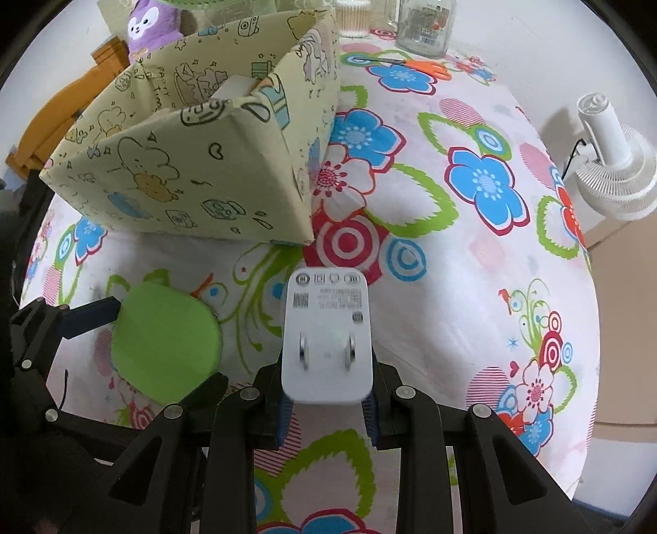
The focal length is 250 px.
Seen from the camera, of pixel (383, 119) and pixel (540, 316) the further one is pixel (383, 119).
In this image, pixel (263, 364) is behind pixel (261, 428) by roughly 6.5 cm.
Taking depth into account, pixel (351, 128) and pixel (383, 119) are 3.3 cm apart.
The depth at pixel (328, 318) is 8.2 cm.
Measured in 3D, the distance from pixel (138, 133) to pixel (540, 316) is 24.1 cm.
In camera coordinates, pixel (138, 133) has a depth of 6.1 cm.
Looking through the camera, pixel (351, 128) is about 18.0 cm away.
